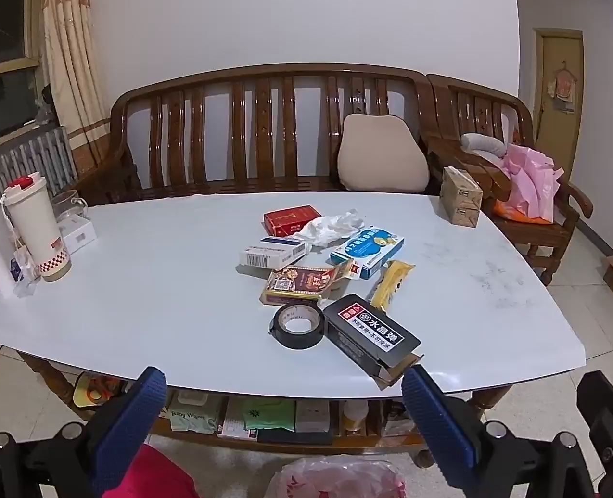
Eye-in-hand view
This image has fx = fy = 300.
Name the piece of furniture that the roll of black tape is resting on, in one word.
Table
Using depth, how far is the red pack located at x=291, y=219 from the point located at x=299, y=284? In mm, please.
166mm
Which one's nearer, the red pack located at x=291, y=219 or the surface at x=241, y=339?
the surface at x=241, y=339
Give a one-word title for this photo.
Clutter
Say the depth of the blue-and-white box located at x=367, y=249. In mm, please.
401mm
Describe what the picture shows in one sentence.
Small boxes, a crumpled white tissue, a yellow wrapper and a roll of black tape lie on a white-topped table in front of a dark wooden bench, with dark gripper parts at the lower edge of the view.
